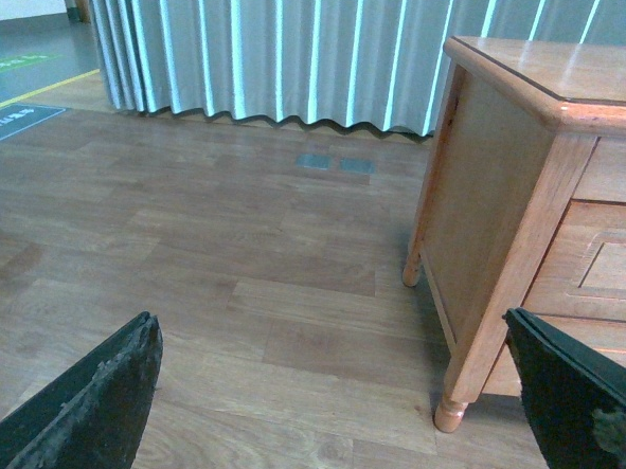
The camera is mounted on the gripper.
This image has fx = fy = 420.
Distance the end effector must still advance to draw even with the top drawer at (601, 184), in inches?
12.0 in
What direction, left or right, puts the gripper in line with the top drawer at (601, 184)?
right
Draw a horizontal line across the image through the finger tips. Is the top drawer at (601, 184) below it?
no
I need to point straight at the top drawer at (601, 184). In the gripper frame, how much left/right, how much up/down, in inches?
right: 11.8 in and down: 3.5 in
